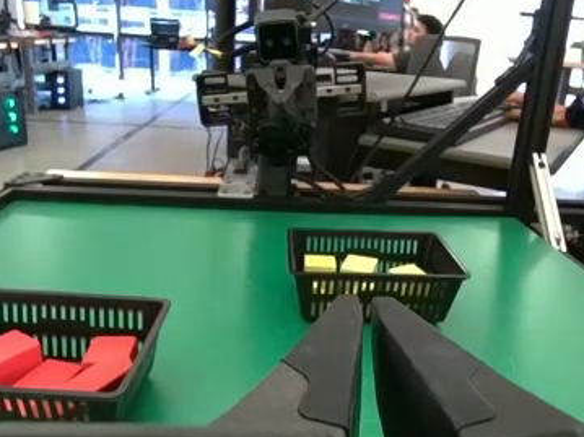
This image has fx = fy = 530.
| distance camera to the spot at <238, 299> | 515 millimetres. |
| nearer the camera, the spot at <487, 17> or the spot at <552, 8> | The spot at <552, 8>. |
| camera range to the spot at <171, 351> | 428 millimetres. |
